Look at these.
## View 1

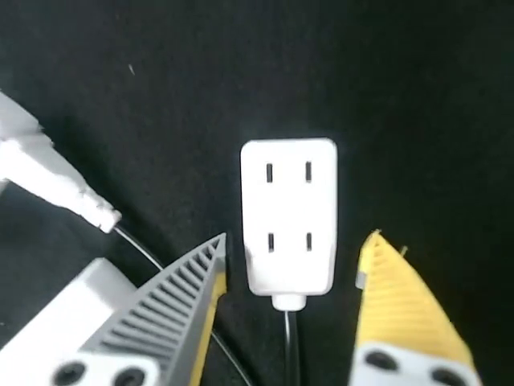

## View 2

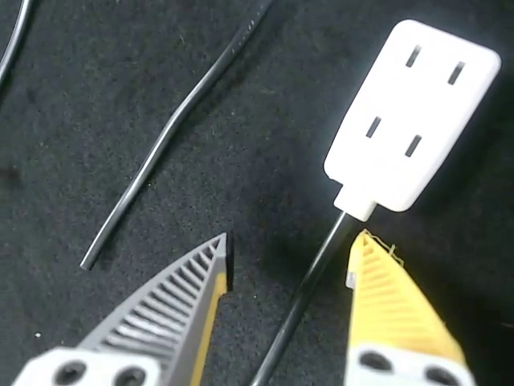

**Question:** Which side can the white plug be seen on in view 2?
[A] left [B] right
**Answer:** B

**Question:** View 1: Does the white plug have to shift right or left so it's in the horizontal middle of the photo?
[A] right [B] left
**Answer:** A

